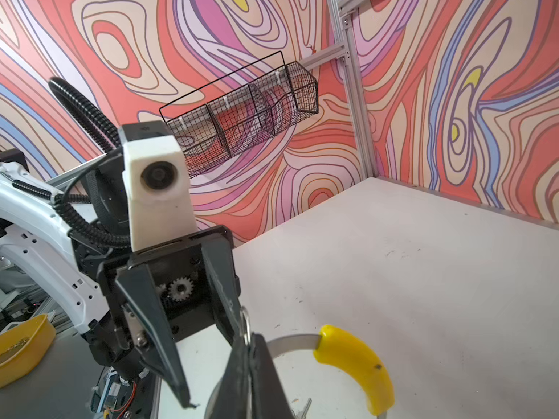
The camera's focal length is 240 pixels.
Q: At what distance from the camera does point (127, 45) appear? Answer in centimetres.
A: Looks like 54.6 cm.
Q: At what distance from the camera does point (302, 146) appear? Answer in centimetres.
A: Looks like 78.3 cm.
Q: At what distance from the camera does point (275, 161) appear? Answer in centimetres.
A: Looks like 76.7 cm.
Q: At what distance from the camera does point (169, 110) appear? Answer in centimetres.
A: Looks like 61.5 cm.
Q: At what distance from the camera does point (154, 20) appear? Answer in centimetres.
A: Looks like 55.4 cm.
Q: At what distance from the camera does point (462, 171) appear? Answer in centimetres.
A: Looks like 60.7 cm.
